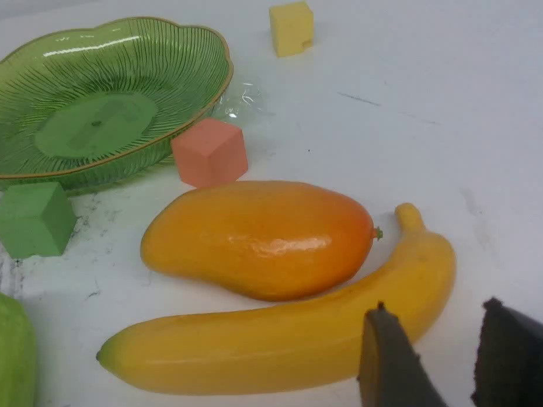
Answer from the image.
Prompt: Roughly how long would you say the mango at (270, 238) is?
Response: 10.8 cm

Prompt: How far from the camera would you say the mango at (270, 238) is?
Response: 25.6 cm

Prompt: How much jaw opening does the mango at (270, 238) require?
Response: 6.6 cm

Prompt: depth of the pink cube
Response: 34.7 cm

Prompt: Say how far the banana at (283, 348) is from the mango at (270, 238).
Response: 5.5 cm

